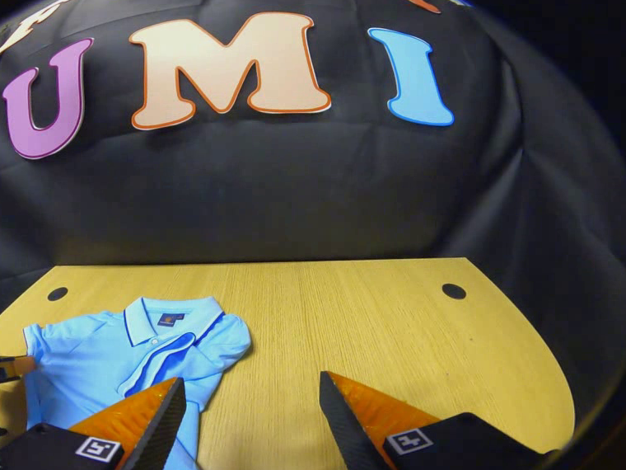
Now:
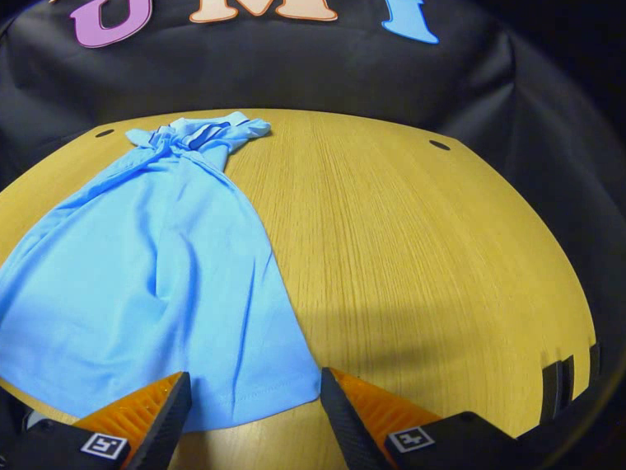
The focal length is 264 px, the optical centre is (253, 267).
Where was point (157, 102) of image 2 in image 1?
[115, 253]
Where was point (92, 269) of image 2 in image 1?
out of view
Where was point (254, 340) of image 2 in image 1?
out of view
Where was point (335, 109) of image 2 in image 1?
[333, 255]
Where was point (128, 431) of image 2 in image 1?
on the gripper
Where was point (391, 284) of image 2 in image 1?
out of view
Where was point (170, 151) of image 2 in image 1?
hidden
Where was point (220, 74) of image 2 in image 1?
[183, 218]
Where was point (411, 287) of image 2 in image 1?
out of view
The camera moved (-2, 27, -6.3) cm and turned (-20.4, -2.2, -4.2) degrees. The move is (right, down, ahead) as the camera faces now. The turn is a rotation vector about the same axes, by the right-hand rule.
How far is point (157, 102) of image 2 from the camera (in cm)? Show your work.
Same point in image 1: (115, 253)
Lens distortion: too large to triangulate
Depth by eye ≈ 56.1 cm
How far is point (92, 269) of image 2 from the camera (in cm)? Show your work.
Same point in image 1: out of view, so can't triangulate
Depth by eye ≈ 19.9 cm
